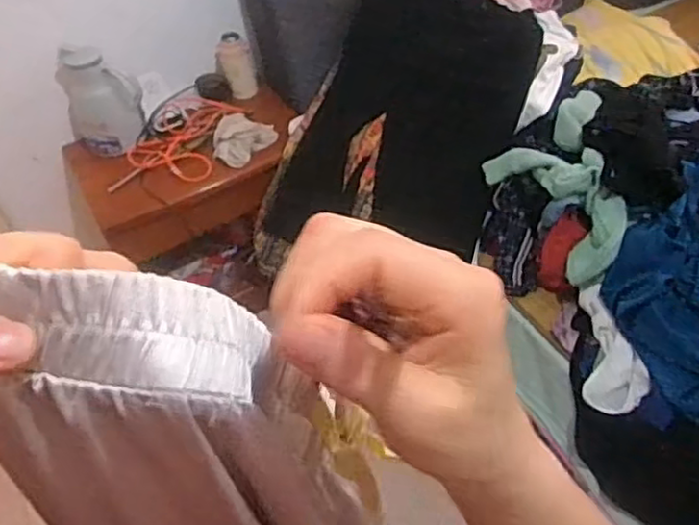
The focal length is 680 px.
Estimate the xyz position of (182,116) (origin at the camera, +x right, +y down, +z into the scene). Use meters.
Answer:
(-0.433, -0.383, 1.804)

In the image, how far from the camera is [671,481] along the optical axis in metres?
1.21

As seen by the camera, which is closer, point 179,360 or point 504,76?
point 179,360

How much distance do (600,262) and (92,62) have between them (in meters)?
1.22

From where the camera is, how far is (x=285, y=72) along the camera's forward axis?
181.2 centimetres

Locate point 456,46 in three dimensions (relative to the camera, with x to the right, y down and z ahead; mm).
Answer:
(263, -532, 1631)

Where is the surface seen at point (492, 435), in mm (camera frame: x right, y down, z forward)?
(53, 63, 251)

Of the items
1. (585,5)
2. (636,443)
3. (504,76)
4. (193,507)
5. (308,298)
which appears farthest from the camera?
(585,5)

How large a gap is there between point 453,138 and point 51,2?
1011 millimetres

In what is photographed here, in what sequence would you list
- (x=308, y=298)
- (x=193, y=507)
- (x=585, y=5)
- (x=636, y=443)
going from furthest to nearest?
(x=585, y=5) → (x=636, y=443) → (x=193, y=507) → (x=308, y=298)

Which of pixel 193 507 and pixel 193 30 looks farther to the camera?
pixel 193 30

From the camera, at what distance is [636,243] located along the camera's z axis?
4.294 feet

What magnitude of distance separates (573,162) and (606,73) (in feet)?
1.35

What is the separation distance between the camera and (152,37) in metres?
1.77

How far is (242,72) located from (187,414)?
1.71 m

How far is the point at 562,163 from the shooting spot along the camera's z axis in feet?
4.42

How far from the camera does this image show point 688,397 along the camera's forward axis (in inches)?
45.77

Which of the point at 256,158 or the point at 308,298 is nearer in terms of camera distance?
the point at 308,298

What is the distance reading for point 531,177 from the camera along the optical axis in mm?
1409

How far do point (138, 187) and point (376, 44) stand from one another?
0.69m

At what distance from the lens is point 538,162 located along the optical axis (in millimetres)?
1396

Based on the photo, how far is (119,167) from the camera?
1732 mm

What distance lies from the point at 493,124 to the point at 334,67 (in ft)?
1.50
